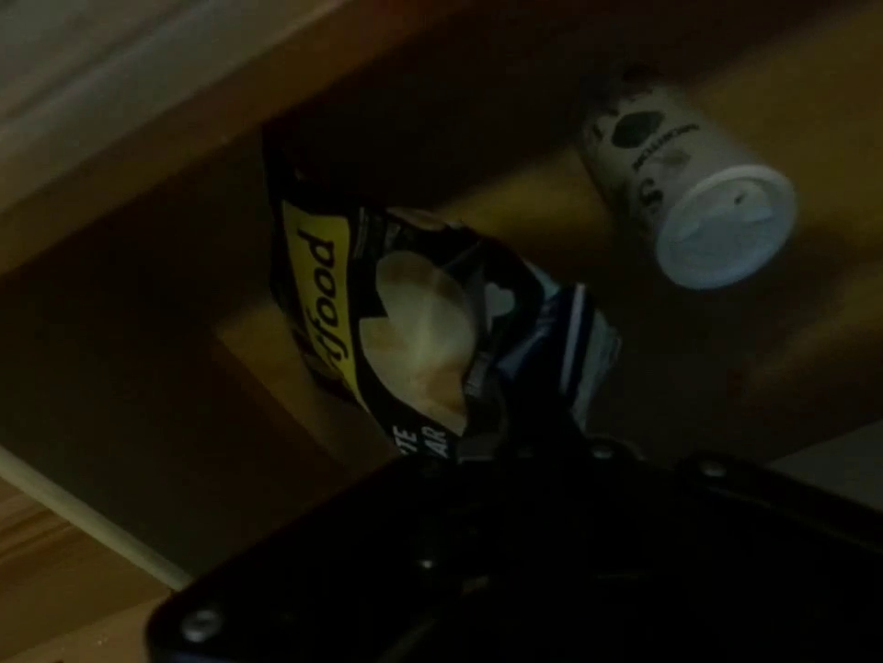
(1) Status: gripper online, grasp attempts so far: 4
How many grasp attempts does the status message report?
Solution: 4 attempts
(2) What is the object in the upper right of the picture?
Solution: It is a cylindrical container with dark printing and a pale lid.
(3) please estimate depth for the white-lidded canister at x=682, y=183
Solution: 19.0 cm.
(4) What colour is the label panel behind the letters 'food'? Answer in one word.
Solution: Yellow
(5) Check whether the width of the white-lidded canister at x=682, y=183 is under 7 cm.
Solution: Yes.
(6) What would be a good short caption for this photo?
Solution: Groceries in a dim wooden compartment
